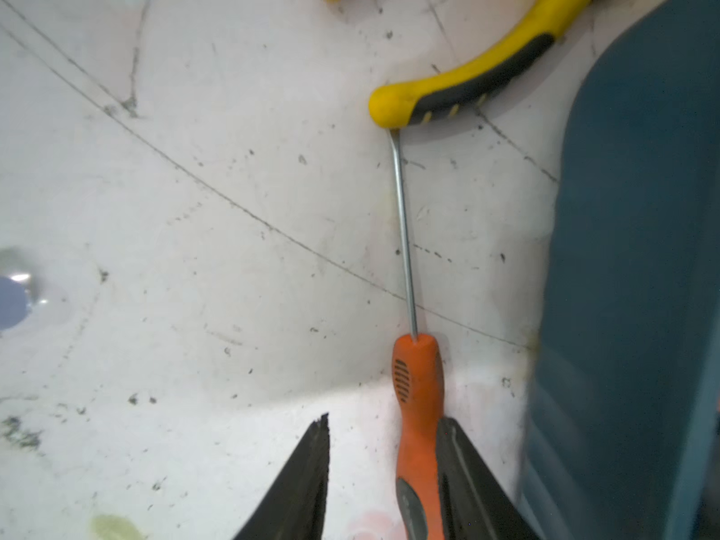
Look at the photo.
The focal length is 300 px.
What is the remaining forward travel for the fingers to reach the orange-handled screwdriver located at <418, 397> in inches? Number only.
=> 0.7
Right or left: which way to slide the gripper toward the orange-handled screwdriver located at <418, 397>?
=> right
